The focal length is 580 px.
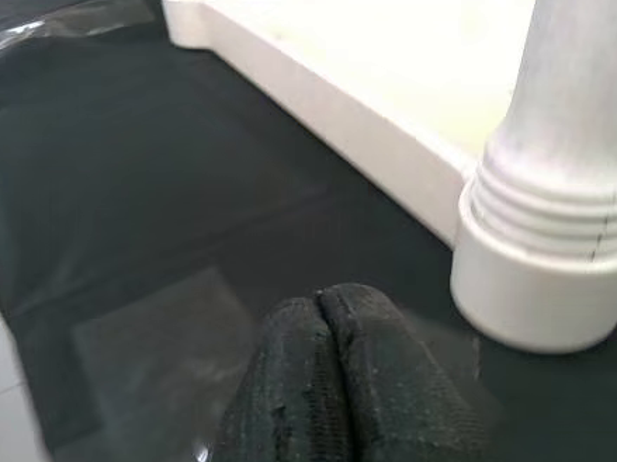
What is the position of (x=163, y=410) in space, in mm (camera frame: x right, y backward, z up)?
(-44, -172, -55)

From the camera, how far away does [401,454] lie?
0.061 metres

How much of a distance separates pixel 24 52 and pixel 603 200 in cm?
40.2

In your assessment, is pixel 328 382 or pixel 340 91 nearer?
pixel 328 382

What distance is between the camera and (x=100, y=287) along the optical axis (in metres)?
0.216

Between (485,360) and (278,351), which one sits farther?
(485,360)

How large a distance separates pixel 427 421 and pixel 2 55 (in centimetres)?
44.3

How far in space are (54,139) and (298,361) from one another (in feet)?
0.933

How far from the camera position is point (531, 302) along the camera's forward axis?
17.6 cm

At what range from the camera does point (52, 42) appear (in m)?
0.424

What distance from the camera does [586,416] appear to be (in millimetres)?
166

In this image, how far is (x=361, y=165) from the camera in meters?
0.268

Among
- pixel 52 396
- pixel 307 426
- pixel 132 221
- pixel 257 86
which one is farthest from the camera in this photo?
pixel 257 86

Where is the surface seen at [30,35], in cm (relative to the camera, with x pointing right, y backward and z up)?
(-21.2, -43.2, 14.9)

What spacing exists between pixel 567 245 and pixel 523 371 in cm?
4.2

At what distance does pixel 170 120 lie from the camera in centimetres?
32.1

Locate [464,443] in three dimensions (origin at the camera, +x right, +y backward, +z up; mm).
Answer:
(17, -61, -23)

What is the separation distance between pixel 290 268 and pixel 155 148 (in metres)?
0.122

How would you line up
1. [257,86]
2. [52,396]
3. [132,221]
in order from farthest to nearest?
[257,86]
[132,221]
[52,396]

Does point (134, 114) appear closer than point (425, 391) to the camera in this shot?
No

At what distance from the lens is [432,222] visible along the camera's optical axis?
9.11 inches

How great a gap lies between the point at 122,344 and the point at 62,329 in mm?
25

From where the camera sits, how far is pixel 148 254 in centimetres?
23.1
